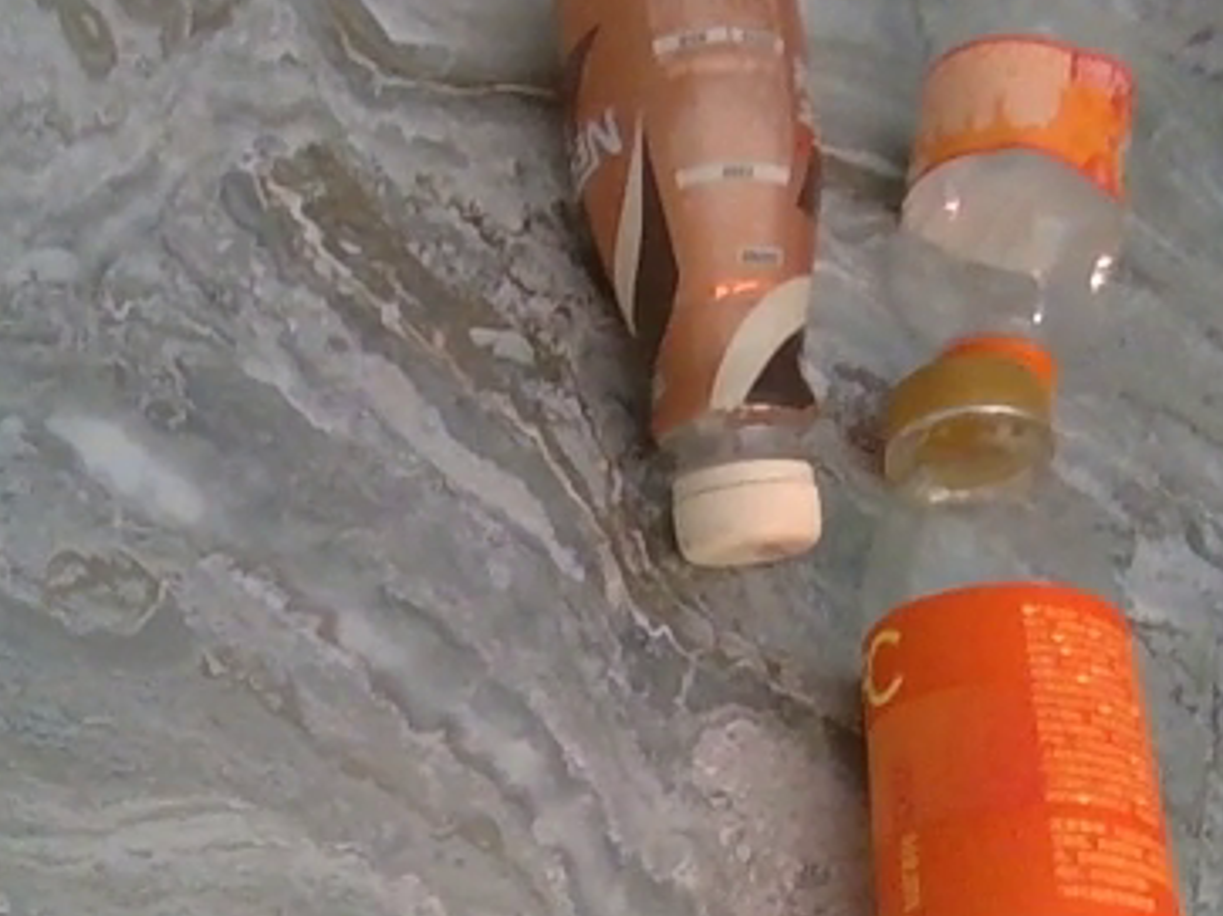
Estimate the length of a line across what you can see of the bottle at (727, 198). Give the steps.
Physical span ≈ 5.2 cm
Edge pixels: (586, 213), (814, 189)
Span in the image = √((814 - 586)² + (213 - 189)²) = 229 px
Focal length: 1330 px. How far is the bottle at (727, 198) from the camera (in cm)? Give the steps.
Distance = focal length · physical span / span in the image = 1330 · 5.2 / 229 = 30.2 cm
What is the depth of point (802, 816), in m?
0.302
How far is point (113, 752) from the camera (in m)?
0.234
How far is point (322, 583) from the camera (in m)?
0.265
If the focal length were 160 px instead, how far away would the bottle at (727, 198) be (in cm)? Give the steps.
Distance = focal length · physical span / span in the image = 160 · 5.2 / 229 = 3.6 cm
